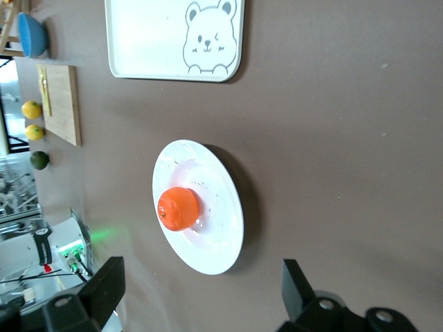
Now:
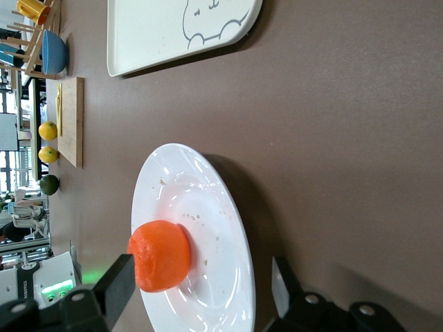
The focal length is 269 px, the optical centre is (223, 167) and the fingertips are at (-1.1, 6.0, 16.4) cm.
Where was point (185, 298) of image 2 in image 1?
[196, 233]
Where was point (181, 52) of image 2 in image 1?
[183, 75]
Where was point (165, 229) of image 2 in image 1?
[182, 192]
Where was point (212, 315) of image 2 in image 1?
[215, 240]
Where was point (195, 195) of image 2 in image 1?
[200, 170]
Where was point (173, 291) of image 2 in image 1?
[188, 229]
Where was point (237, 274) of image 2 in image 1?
[231, 214]
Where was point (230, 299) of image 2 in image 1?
[227, 229]
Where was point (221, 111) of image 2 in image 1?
[214, 118]
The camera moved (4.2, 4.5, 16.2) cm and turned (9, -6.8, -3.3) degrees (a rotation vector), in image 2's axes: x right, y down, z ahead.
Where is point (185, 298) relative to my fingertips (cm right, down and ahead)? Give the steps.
Match in image 1: (196, 233)
Lens distortion: small
With the camera's turn undone = (196, 233) rotated by (-9, 6.8, 3.3) degrees = (222, 279)
Parallax in x = 222 - 185 = 37 px
Pixels from centre = 222 - 223 = -1 px
Depth = (focal length * move right - pixels from centre * move ahead) / parallax = (269 * 4.2 - (-1) * 16.2) / 37 = (1129.8 - (-16.2)) / 37 = 1146 / 37 = 31.0 cm
Right of the camera ~ -4.4 cm
Down from the camera ~ 15.3 cm
Offset = (right, down, depth) - fingertips = (-4.4, 15.3, 31.0) - (-1.1, 6.0, 16.4) = (-3.3, 9.3, 14.6) cm
Between the fingers? no
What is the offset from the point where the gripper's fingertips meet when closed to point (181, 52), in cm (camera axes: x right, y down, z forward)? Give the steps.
Match in image 1: (183, 75)
Lens distortion: small
With the camera's turn undone = (183, 75) rotated by (-9, 6.8, 3.3) degrees = (220, 120)
Parallax in y = 120 - 52 = 68 px
Pixels from centre = 120 - 167 = -47 px
Depth = (focal length * move down - pixels from centre * move ahead) / parallax = (269 * 4.5 - (-47) * 16.2) / 68 = (1210.5 - (-761.4)) / 68 = 1971.9 / 68 = 29.0 cm
Right of the camera = (x - centre x) * depth / focal length = (181 - 223) * 29.0 / 269 = -4.5 cm
Down from the camera = (y - centre y) * depth / focal length = (52 - 167) * 29.0 / 269 = -12.4 cm
Offset = (right, down, depth) - fingertips = (-4.5, -12.4, 29.0) - (-1.1, 6.0, 16.4) = (-3.4, -18.4, 12.6) cm
Between the fingers? no
